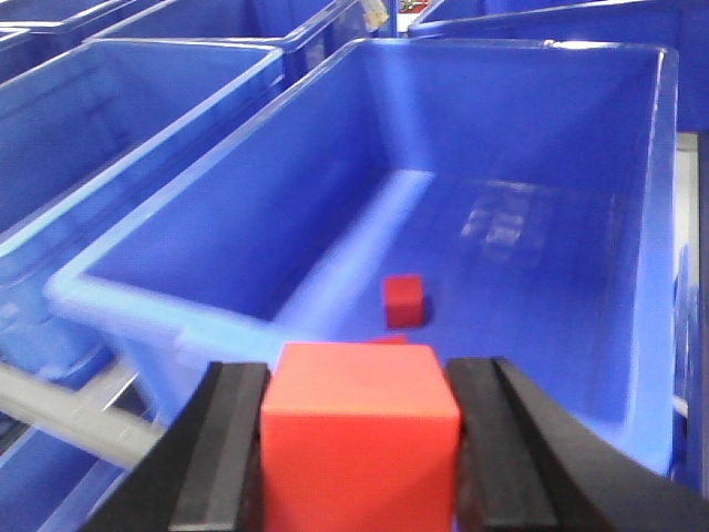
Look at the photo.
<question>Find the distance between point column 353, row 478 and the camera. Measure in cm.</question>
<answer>I'd estimate 9.3 cm.</answer>
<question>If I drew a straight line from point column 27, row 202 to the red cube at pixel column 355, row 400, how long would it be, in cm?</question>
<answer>Roughly 77.2 cm in a straight line.</answer>
